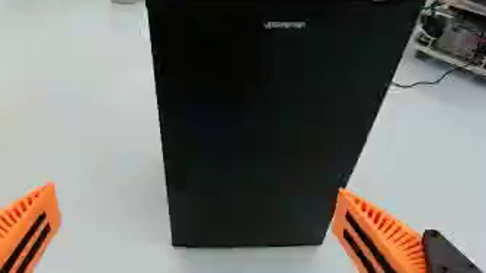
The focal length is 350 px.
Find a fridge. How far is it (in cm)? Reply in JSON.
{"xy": [283, 105], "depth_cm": 70.8}
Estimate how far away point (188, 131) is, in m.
0.759
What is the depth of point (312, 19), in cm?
58.8
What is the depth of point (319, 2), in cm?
57.4
